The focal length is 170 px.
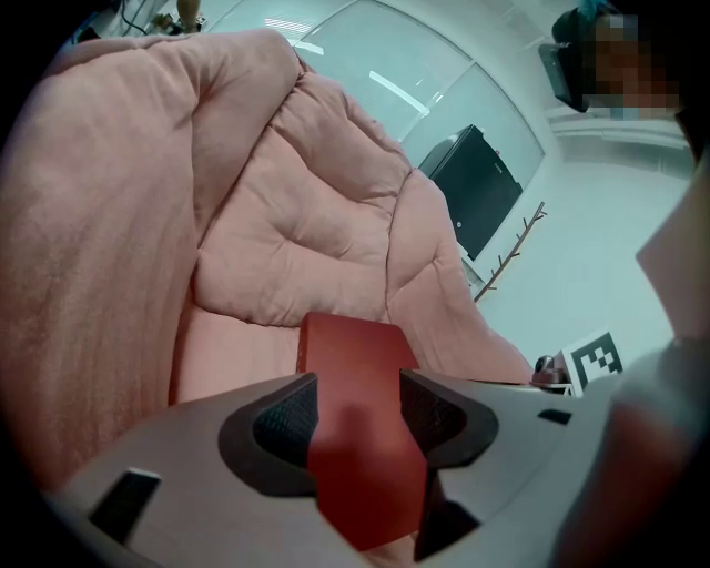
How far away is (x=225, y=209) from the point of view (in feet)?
0.55

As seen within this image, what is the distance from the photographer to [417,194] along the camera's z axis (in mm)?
416

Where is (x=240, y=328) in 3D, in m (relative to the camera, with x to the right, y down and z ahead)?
(-0.135, 0.049, 0.165)

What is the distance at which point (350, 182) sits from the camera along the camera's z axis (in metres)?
0.31

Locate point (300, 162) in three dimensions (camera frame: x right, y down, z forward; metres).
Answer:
(-0.098, -0.211, 0.238)

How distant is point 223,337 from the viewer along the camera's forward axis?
137 mm

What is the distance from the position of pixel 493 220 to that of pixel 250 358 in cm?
93.3

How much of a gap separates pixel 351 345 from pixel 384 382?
66 millimetres

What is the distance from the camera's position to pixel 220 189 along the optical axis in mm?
147

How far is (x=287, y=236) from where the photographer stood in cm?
25.3

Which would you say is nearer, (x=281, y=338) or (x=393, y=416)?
(x=393, y=416)

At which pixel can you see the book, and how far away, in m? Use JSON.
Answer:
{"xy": [350, 356], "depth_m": 0.207}

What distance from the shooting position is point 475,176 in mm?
527

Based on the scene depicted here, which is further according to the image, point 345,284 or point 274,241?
point 345,284

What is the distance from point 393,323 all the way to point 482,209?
657 millimetres

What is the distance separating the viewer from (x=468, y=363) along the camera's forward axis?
0.769 feet

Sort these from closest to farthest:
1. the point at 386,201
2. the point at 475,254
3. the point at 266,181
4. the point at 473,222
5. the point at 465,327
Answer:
the point at 266,181, the point at 465,327, the point at 386,201, the point at 473,222, the point at 475,254

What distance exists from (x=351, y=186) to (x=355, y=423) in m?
0.39
